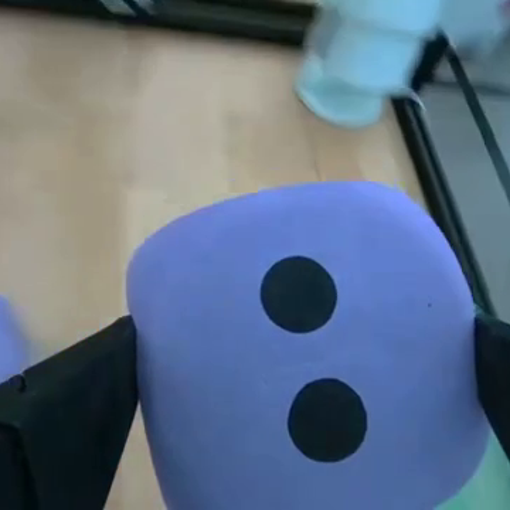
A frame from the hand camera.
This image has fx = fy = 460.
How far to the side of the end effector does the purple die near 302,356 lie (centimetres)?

The lateral move that lines the hand up with the purple die near 302,356 is 0.2 cm left.

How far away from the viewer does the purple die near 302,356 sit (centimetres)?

The z-distance from the camera to the purple die near 302,356 is 9.5 cm.

